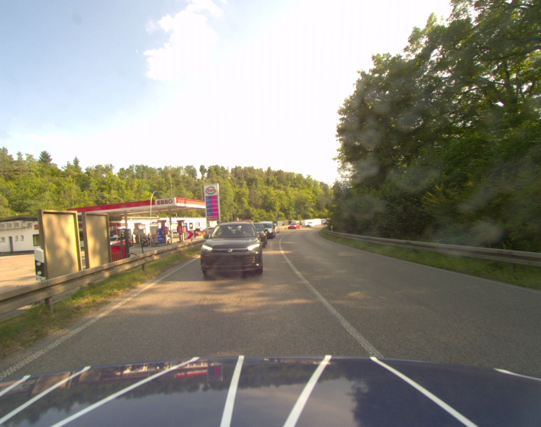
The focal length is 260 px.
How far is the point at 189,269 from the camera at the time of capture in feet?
31.0

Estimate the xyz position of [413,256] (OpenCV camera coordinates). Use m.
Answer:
(5.59, 1.72, 10.84)

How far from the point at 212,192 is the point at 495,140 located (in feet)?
80.1

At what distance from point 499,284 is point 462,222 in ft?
20.5

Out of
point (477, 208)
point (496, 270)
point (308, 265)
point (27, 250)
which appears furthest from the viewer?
point (27, 250)

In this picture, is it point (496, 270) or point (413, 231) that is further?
point (413, 231)

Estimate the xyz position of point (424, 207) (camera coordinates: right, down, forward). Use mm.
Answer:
(7498, -246, 13699)

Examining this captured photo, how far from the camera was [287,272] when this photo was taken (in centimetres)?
857

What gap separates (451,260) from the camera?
10.4 metres

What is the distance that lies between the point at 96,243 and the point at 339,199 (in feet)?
96.7

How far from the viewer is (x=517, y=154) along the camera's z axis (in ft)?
53.3

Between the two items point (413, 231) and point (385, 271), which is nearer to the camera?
point (385, 271)

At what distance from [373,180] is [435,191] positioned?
1290 cm

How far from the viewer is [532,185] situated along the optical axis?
345 inches

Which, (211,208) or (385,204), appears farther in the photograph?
(211,208)

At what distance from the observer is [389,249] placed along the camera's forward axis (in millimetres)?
13252

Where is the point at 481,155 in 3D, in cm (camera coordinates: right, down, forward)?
(1452, -395, 2007)

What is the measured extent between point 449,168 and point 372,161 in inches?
288

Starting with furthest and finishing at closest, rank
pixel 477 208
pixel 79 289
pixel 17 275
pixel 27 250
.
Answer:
pixel 27 250
pixel 17 275
pixel 477 208
pixel 79 289

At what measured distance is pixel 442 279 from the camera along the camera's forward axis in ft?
25.5

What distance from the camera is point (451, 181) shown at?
53.5ft

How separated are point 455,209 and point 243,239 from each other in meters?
10.4

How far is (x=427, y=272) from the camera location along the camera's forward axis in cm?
855
